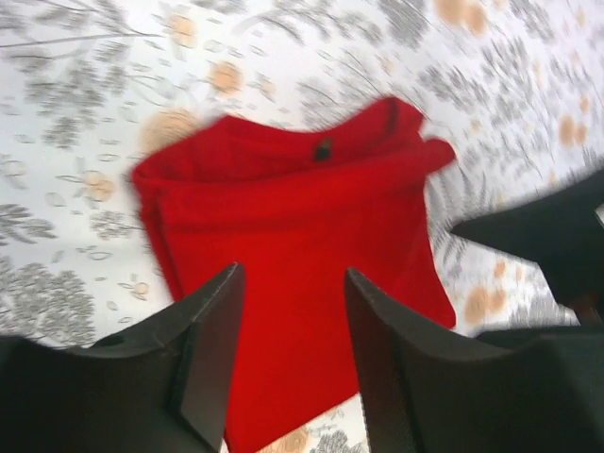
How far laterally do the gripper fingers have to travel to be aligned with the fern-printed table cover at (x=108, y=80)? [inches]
left 4.1 inches
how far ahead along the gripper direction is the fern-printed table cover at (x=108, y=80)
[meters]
roughly 0.115 meters
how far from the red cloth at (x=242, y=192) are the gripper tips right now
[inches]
roughly 3.4 inches
